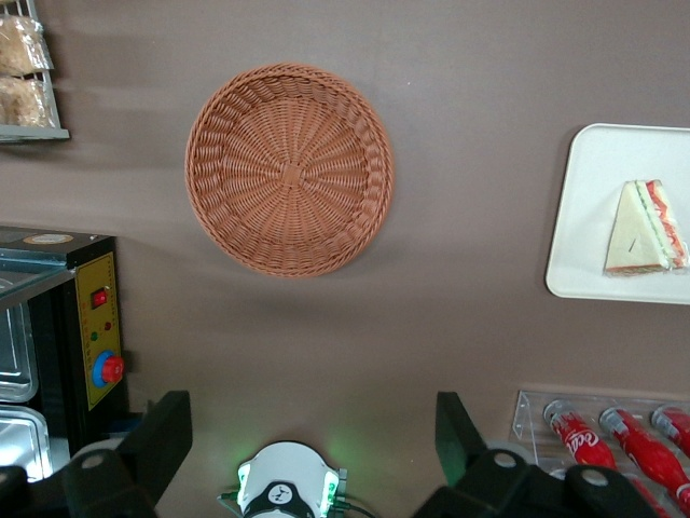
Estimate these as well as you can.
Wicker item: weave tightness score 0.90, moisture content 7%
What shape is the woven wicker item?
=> It is round, like a shallow circular dish.
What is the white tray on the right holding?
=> A wrapped sandwich wedge
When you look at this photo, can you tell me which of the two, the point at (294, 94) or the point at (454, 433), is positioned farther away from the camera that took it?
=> Of the pair the point at (294, 94) and the point at (454, 433), the one farther out is the point at (294, 94).
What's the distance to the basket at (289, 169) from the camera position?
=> The camera sees the basket at (289, 169) at a depth of 622 mm.
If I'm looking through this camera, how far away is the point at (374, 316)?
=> Along the camera's viewing axis, the point at (374, 316) is 697 mm out.
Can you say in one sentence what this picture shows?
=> A robot gripper's camera looks down on a table with a woven basket, a wrapped sandwich on a white tray, red bottles in a clear holder, a small black oven with a yellow panel, and packaged bread on a rack.
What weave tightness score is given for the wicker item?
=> The wicker item's weave tightness score is 0.90.
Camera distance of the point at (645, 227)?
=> The distance from the camera to the point at (645, 227) is 609 mm.
